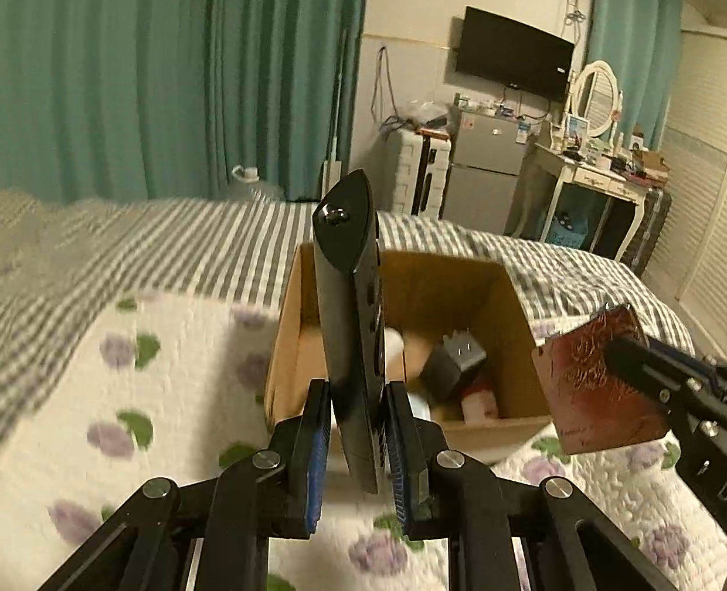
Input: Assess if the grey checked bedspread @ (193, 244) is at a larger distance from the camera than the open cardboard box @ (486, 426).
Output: yes
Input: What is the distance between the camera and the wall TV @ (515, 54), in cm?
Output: about 163.2 centimeters
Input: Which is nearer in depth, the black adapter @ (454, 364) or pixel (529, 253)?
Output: the black adapter @ (454, 364)
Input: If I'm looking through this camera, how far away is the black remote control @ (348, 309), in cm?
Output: about 8.0 centimeters
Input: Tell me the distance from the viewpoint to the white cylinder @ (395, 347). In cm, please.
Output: about 36.9 centimeters
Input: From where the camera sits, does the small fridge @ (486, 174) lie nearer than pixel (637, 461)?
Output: no
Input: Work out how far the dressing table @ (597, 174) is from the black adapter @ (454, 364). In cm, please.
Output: about 197.0 centimeters
